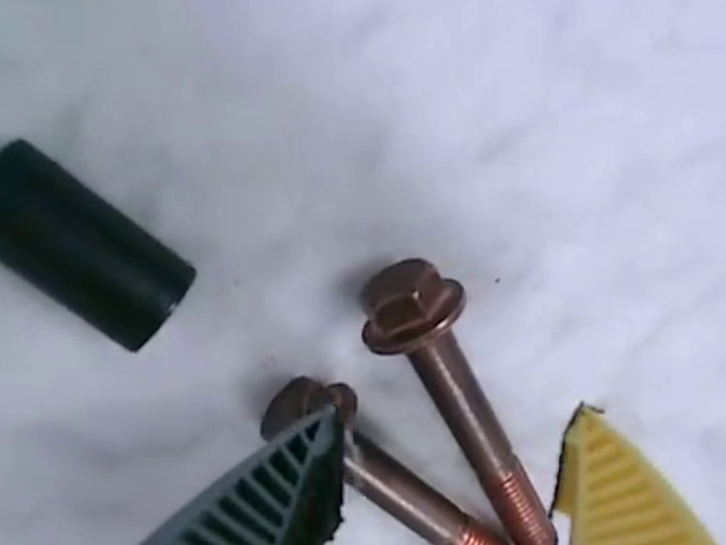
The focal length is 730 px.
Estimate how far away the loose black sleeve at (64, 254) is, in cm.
11.3
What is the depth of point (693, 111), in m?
0.131
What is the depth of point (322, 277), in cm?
13.0
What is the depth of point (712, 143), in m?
0.134
